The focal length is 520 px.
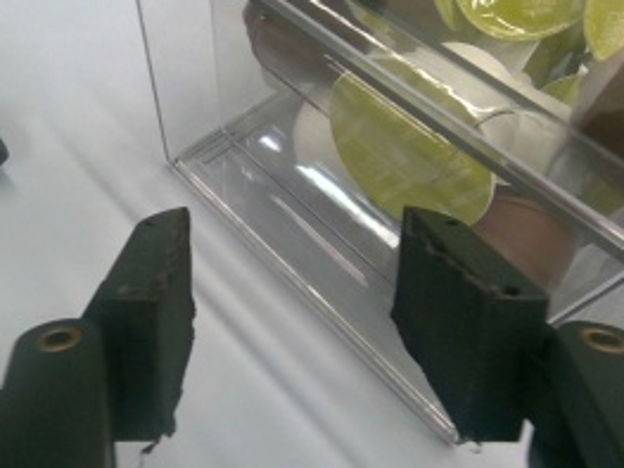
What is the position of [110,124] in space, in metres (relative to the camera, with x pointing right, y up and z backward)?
(-0.093, 0.051, -0.228)

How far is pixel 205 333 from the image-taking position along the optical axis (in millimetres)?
182

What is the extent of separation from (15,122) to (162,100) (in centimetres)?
9.1

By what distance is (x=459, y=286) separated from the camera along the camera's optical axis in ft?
0.265

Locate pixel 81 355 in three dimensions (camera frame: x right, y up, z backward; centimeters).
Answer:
(-2.9, -1.5, -6.3)

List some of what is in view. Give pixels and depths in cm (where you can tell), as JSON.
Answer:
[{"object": "green-lidded capsule", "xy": [406, 141], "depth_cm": 14.2}, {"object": "box", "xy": [319, 172]}]

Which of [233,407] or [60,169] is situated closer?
[233,407]

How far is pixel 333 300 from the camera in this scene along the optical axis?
194 millimetres

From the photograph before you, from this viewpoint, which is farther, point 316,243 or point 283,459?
point 316,243

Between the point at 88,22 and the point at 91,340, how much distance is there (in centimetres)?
25.6

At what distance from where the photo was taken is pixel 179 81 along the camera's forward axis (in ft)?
0.606

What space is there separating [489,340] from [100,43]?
0.254 metres

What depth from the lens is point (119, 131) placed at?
227mm

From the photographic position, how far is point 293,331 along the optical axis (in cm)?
18.7

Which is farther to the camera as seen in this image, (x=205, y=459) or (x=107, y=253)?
(x=107, y=253)

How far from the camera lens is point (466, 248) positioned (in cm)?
8.6

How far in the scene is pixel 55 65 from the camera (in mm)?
246

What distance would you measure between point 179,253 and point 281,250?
118mm
